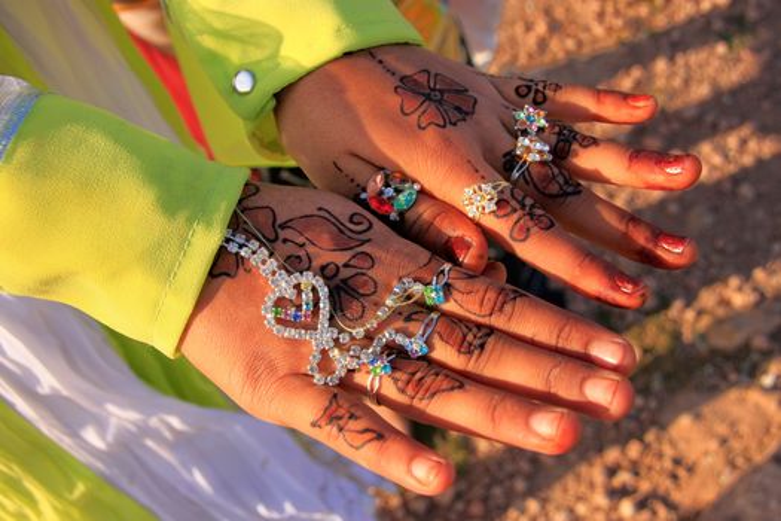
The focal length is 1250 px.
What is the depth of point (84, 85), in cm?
52.5
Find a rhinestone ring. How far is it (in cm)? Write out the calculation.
Location: (482, 198)
Endpoints: (467, 210), (506, 182)
Span in pixels = √((506 − 467)² + (210 − 182)²) = 48 px
True span ≈ 1.8 cm
Depth = focal length × true span ÷ span in pixels = 1250 × 1.8 ÷ 48 = 46.9 cm
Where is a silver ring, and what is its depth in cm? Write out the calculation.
Location: (378, 374)
Endpoints: (371, 401), (384, 353)
Span in pixels = √((384 − 371)² + (401 − 353)²) = 50 px
True span ≈ 1.8 cm
Depth = focal length × true span ÷ span in pixels = 1250 × 1.8 ÷ 50 = 45.0 cm
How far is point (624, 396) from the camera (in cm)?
43.2
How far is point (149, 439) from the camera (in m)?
0.526
